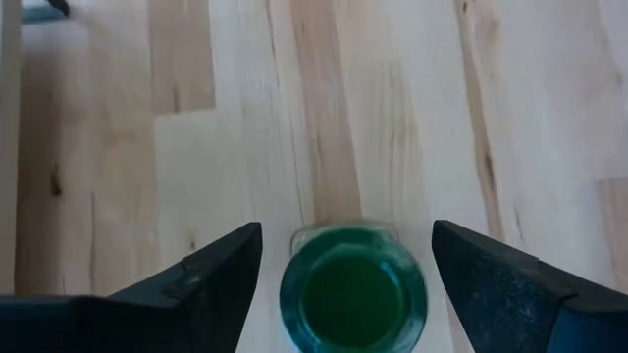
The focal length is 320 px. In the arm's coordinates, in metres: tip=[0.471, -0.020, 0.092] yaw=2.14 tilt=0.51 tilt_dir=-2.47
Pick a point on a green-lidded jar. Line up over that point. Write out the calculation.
Green-lidded jar: pixel (353, 293)
Where the gripper would land: (345, 234)
Error right in the picture: about 0.001 m
Error up in the picture: about -0.017 m
Picture right, in the arm's axes = (cos(yaw), sin(yaw)) = (cos(2.14), sin(2.14)) = (-0.539, 0.842)
Picture up, in the arm's axes = (-sin(yaw), cos(yaw)) = (-0.842, -0.539)
Move = error right * picture right + error up * picture up = 0.001 * (-0.539, 0.842) + (-0.017) * (-0.842, -0.539) = (0.014, 0.010) m
New position = tip + move = (0.471, -0.020) + (0.014, 0.010) = (0.485, -0.010) m
Distance to move = sqrt(0.014^2 + 0.010^2) = 0.017 m
Lined up before moving (within 0.02 m)? 0.017 < 0.02, so yes
